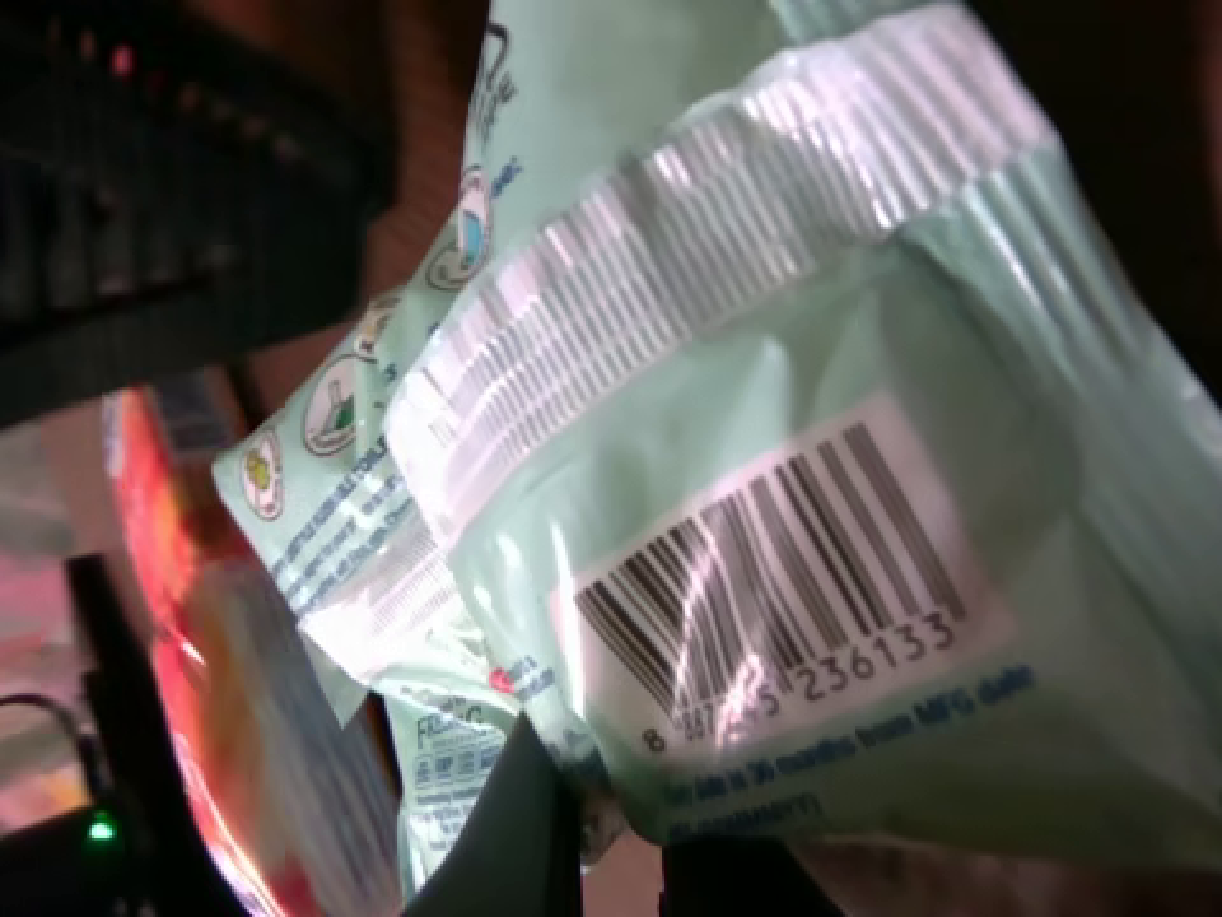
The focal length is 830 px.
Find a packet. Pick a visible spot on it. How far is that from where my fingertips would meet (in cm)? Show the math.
Where the fingertips would meet: pixel (601, 758), depth ≈ 9.5 cm
Packet: pixel (869, 523), depth ≈ 5.7 cm
Forward = object depth − fingertip depth = 5.7 − 9.5 = -3.8 cm
Right of the fingertips ≈ 1.8 cm
Down from the fingertips ≈ -3.0 cm
Distance = √(forward² + right² + down²) = √((-3.8)² + 1.8² + (-3.0)²) = 5.2 cm
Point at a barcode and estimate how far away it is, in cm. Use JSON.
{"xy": [790, 582], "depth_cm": 5.9}
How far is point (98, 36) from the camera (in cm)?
11.0
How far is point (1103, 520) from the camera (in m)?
0.054
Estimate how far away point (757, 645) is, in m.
0.061
